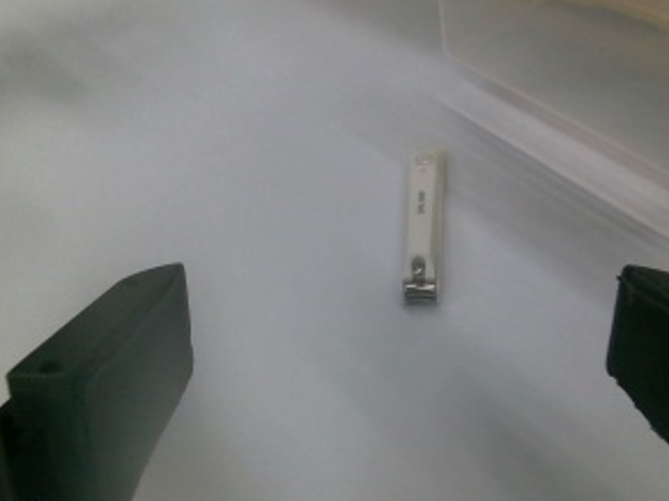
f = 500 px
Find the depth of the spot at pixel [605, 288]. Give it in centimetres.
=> 16.1
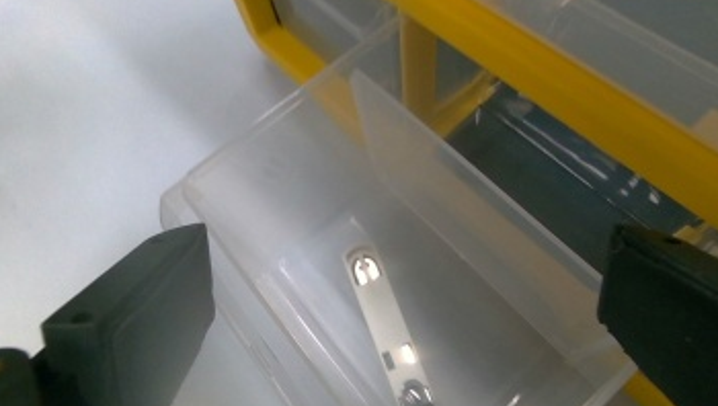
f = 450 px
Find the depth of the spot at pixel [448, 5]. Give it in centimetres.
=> 13.1
